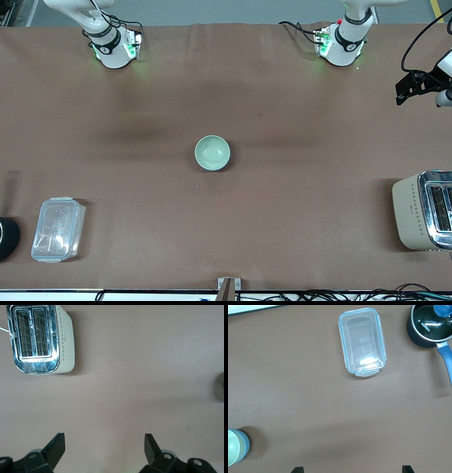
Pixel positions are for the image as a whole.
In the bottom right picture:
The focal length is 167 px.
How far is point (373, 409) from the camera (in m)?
0.641
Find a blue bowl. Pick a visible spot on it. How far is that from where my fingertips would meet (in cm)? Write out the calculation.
Where the fingertips would meet: pixel (353, 468), depth ≈ 16.4 cm
Blue bowl: pixel (244, 444), depth ≈ 61.9 cm
Forward = object depth − fingertip depth = 61.9 − 16.4 = 45.5 cm
Right of the fingertips ≈ -44.0 cm
Down from the fingertips ≈ 7.6 cm
Distance = √(forward² + right² + down²) = √(45.5² + (-44.0)² + 7.6²) = 63.7 cm
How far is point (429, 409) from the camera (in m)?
0.633
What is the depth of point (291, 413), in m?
0.655
